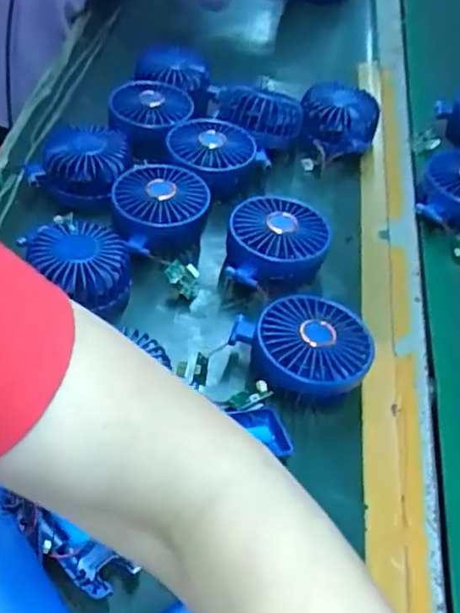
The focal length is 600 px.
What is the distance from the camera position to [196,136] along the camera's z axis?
626 mm

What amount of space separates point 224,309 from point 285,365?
0.369 ft

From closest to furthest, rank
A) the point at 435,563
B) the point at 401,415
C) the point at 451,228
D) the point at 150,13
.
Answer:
the point at 435,563 → the point at 401,415 → the point at 451,228 → the point at 150,13

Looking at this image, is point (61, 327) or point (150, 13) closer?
point (61, 327)

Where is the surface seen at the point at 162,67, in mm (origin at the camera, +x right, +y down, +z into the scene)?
(-78, -247, 704)

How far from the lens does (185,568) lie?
8.49 inches

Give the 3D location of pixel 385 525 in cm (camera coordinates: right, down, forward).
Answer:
(10.7, 15.2, 41.5)

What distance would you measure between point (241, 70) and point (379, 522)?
66.6cm

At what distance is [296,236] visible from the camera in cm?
54.3

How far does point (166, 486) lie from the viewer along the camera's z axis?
20.3cm

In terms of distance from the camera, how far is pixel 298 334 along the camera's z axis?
0.466 meters

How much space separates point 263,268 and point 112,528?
33.4 cm

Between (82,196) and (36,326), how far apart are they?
0.416m

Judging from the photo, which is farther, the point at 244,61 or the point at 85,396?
the point at 244,61

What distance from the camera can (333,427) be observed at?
46.1cm

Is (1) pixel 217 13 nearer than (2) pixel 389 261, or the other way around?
(2) pixel 389 261

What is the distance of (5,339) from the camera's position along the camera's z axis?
7.17 inches

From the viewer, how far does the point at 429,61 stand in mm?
1386

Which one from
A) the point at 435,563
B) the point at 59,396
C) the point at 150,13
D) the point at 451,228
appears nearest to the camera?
the point at 59,396

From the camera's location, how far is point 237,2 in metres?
0.827

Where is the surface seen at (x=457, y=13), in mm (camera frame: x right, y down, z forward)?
(392, -502, 1276)

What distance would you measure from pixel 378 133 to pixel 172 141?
0.228 m

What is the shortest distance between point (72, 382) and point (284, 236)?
361 mm
